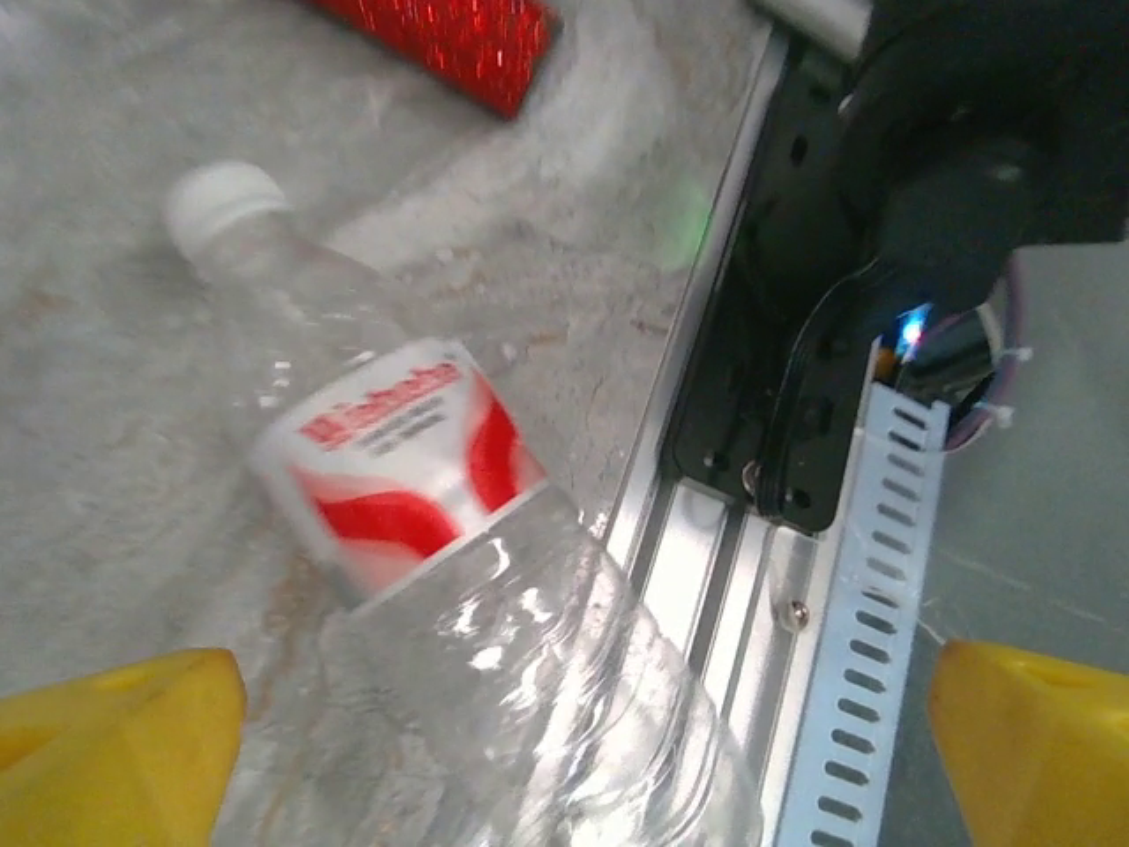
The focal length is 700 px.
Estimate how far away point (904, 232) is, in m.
0.180
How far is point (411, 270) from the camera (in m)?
0.240
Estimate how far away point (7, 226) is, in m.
0.206
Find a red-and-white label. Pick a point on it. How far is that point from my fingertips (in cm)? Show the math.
Where the fingertips would meet: at (582, 685), depth ≈ 9.3 cm
Red-and-white label: at (401, 459), depth ≈ 15.9 cm
Ahead = object depth − fingertip depth = 15.9 − 9.3 = 6.6 cm
Right of the fingertips ≈ -4.1 cm
Down from the fingertips ≈ -2.7 cm
Straight-line distance = √(ahead² + right² + down²) = √(6.6² + (-4.1)² + (-2.7)²) = 8.2 cm
